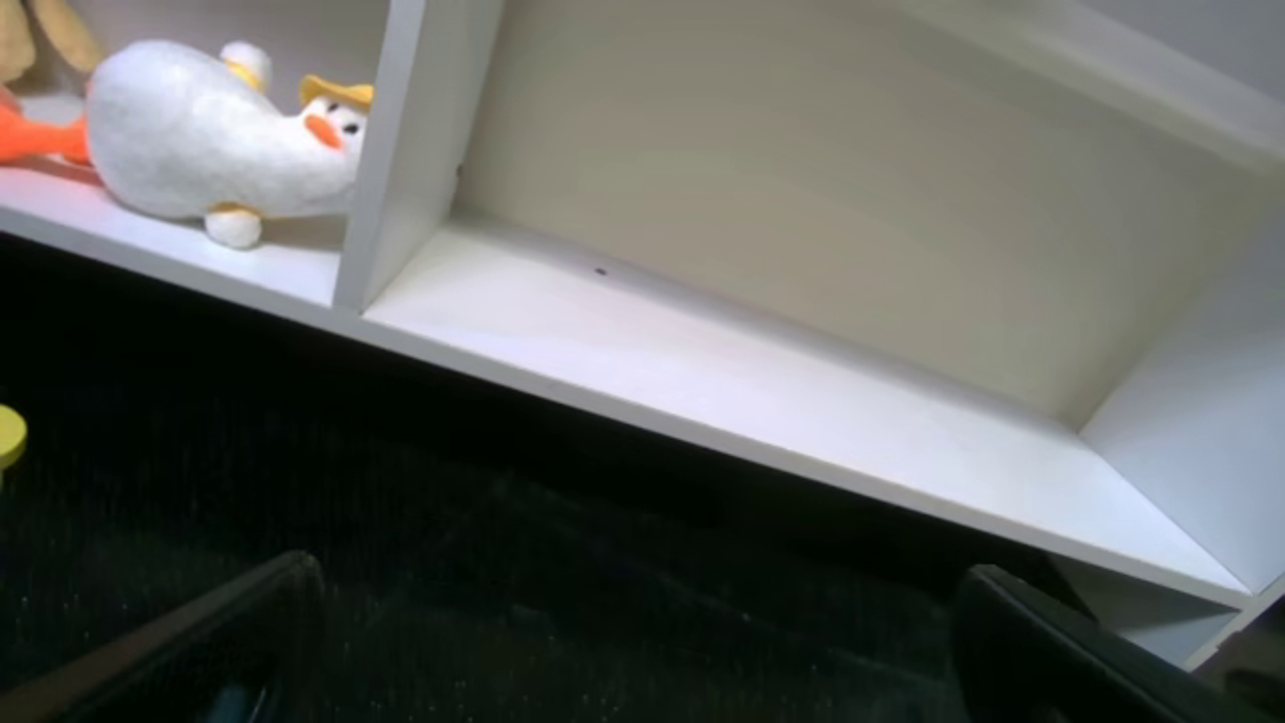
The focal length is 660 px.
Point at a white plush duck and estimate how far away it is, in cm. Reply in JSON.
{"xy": [197, 151], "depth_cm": 29.2}
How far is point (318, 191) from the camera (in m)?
0.31
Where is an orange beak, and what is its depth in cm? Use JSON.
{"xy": [314, 121], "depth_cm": 30.8}
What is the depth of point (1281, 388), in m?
0.41
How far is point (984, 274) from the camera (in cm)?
50.0
